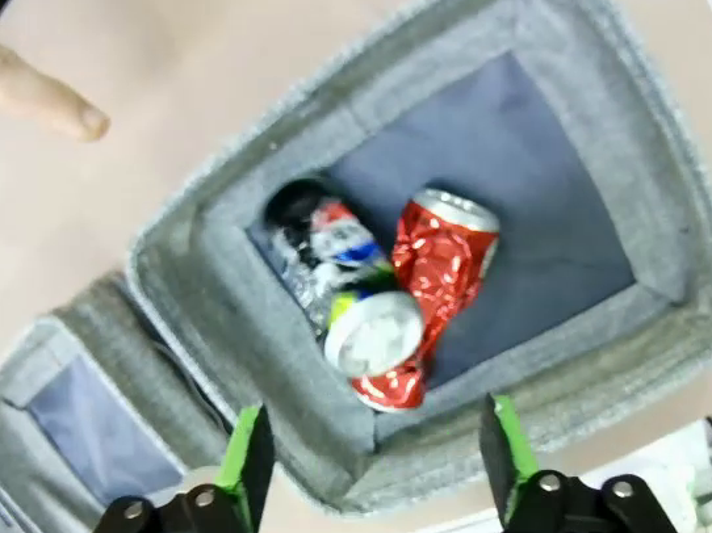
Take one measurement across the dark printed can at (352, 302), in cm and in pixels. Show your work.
Actual size ≈ 12.2 cm
Endpoints: (280, 191), (394, 365)
Size in pixels = sqrt((394 - 280)^2 + (365 - 191)^2) = 208 px
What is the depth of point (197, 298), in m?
0.293
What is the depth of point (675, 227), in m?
0.235
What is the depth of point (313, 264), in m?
0.258
